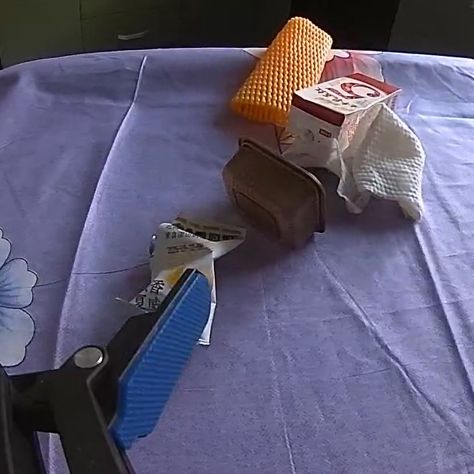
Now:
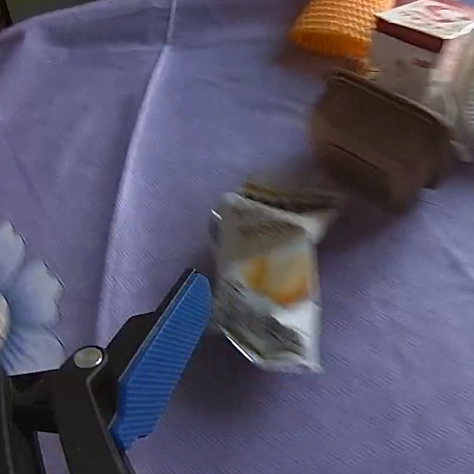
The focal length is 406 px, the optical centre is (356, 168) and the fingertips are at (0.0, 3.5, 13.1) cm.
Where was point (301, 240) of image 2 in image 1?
[207, 258]
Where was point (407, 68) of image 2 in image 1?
[315, 136]
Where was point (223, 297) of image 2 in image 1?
[149, 296]
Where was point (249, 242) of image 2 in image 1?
[173, 257]
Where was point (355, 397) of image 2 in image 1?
[241, 381]
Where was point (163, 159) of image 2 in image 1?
[122, 195]
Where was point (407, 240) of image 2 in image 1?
[297, 270]
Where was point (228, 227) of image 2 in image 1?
[160, 246]
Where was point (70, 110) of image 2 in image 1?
[53, 148]
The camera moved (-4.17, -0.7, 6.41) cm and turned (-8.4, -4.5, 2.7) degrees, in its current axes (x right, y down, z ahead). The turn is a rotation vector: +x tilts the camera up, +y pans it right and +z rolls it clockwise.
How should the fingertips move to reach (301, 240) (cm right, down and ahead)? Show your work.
Same point in image 1: (207, 258)
Lens distortion: too large to triangulate
Depth ≈ 15.7 cm
Right of the camera = (x − centre x) × depth ÷ focal length = (301 − 356) × 15.7 ÷ 406 = -2.1 cm
Down from the camera = (y − centre y) × depth ÷ focal length = (240 − 168) × 15.7 ÷ 406 = 2.8 cm
Offset = (right, down, depth) − fingertips = (-2.1, 2.8, 15.7) − (0.0, 3.5, 13.1) = (-2.1, -0.7, 2.6) cm
Between the fingers? no
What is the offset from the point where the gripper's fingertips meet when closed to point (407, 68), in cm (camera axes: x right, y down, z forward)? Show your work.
Same point in image 1: (315, 136)
Lens distortion: small
With the camera's turn undone = (315, 136) rotated by (8.4, 4.5, -2.7) degrees = (344, 77)
Disparity in x = 344 − 407 = -63 px
Pixels from centre = 344 − 356 = -12 px
Depth = (focal length × move right − pixels from centre × move ahead) ÷ disparity = (406 × (-4.17) − (-12) × 6.41) ÷ (-63) = (-1693.02 − (-76.92)) ÷ (-63) = -1616.1 ÷ (-63) = 25.7 cm
Right of the camera ≈ 3.3 cm
Down from the camera ≈ -6.5 cm
Offset = (right, down, depth) − fingertips = (3.3, -6.5, 25.7) − (0.0, 3.5, 13.1) = (3.3, -10.0, 12.6) cm
Between the fingers? no
